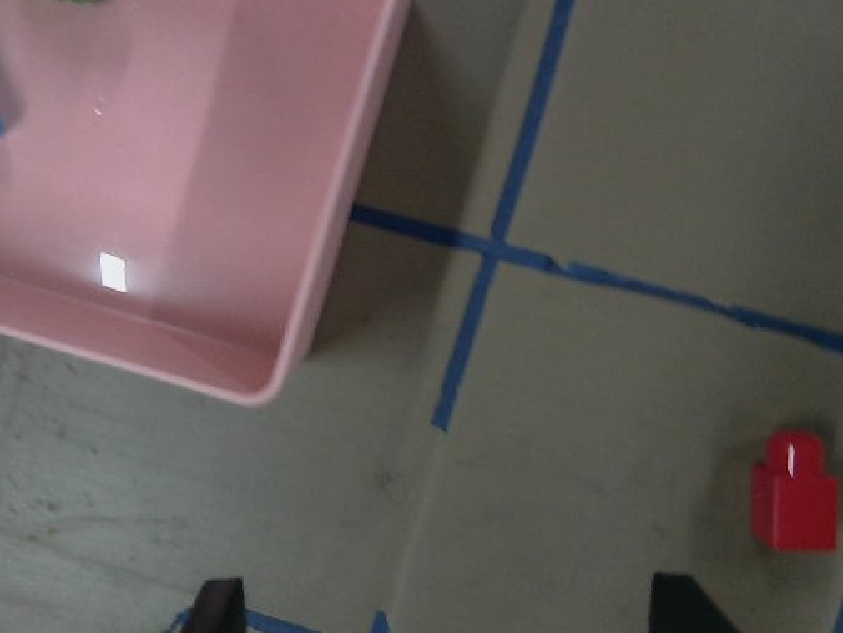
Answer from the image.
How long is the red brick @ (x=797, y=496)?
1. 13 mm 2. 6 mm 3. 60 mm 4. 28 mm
3
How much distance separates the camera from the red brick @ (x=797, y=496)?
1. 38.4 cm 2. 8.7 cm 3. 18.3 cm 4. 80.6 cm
1
